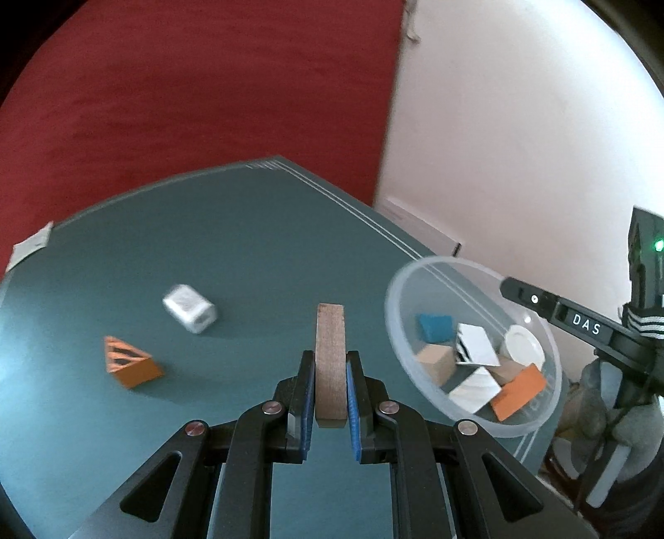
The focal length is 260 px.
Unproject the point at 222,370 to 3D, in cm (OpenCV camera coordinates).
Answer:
(-8.5, 6.3, 18.3)

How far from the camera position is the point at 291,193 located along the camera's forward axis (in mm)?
424

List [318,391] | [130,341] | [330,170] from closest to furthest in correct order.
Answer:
[318,391]
[130,341]
[330,170]

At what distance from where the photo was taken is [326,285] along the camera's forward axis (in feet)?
0.879

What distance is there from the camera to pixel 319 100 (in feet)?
2.069

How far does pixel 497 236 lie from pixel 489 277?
1.934 feet

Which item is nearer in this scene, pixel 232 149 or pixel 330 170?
pixel 232 149

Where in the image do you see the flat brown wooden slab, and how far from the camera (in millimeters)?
[330,365], 109 millimeters

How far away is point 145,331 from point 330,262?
21.5cm

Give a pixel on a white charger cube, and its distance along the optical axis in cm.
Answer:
(190, 310), 19.2 cm

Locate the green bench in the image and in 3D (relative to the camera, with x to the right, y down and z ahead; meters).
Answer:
(257, 249), at (-0.088, -0.049, 0.298)

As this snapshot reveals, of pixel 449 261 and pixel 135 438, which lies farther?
pixel 449 261

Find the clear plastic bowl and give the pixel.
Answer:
(399,290)

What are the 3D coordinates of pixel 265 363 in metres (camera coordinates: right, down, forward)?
(-0.052, 0.059, 0.194)

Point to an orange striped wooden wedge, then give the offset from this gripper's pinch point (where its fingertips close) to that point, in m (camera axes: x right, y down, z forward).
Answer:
[130,363], offset (-0.145, 0.018, 0.007)

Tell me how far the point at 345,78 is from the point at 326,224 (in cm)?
64.7

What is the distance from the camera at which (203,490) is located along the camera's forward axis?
0.049m

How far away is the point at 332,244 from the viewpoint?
12.76 inches

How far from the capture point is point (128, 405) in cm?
13.9

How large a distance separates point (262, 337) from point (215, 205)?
0.888 feet

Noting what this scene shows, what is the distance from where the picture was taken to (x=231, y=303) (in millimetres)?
233

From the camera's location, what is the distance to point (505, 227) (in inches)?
27.28
